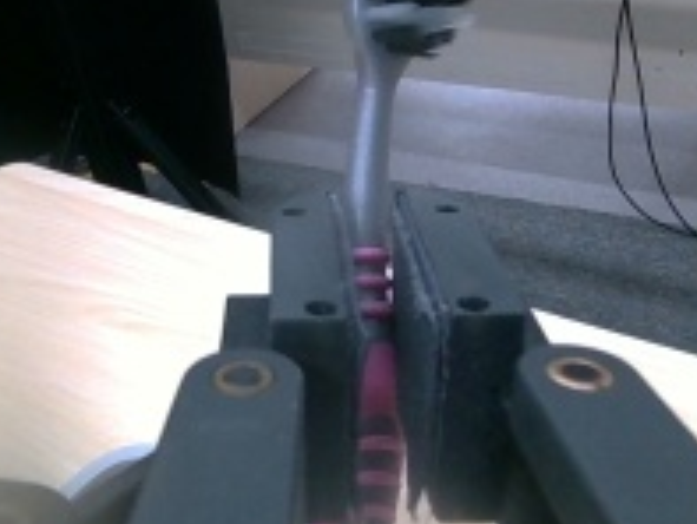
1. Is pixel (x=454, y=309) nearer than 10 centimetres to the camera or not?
Yep
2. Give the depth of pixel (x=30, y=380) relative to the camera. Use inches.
Looks like 17.4 inches.
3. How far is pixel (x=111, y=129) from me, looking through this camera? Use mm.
Looks like 1634 millimetres.
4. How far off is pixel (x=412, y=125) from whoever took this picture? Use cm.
Looks like 198.4 centimetres.
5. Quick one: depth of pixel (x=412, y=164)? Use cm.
Its depth is about 187.8 centimetres.
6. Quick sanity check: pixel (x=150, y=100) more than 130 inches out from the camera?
Nope
